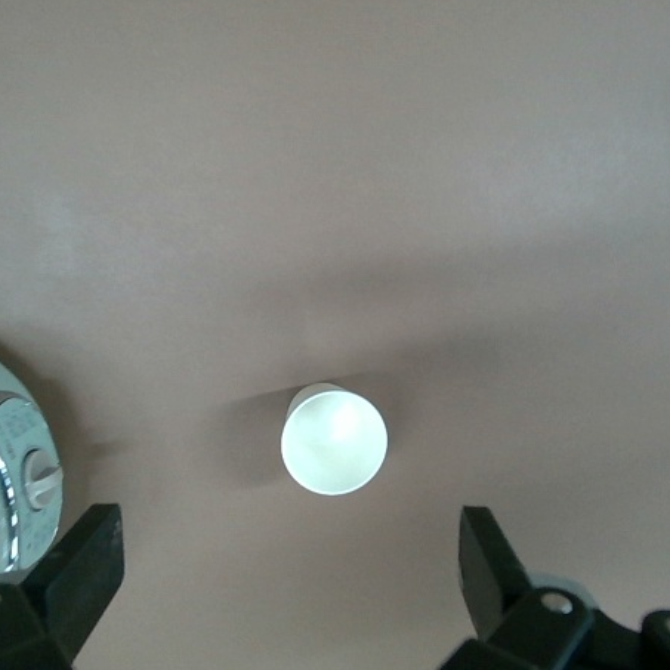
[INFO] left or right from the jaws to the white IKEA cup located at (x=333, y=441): right
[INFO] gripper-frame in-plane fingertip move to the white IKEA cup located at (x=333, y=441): right 1 cm; down 5 cm
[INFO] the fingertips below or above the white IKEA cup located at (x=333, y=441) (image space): below
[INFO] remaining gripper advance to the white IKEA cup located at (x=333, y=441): 25 cm
